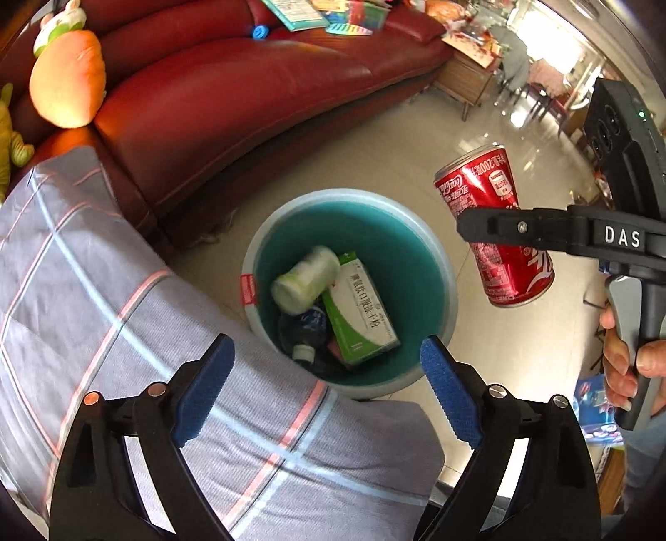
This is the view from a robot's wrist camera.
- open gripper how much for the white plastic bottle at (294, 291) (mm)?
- 48 millimetres
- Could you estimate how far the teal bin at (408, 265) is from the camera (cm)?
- 33.8 centimetres
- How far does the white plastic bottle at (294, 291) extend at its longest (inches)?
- 4.1 inches
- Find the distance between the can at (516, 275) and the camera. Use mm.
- 114 millimetres
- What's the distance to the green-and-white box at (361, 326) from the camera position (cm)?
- 32.4 centimetres
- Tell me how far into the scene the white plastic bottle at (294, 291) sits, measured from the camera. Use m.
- 0.313 metres
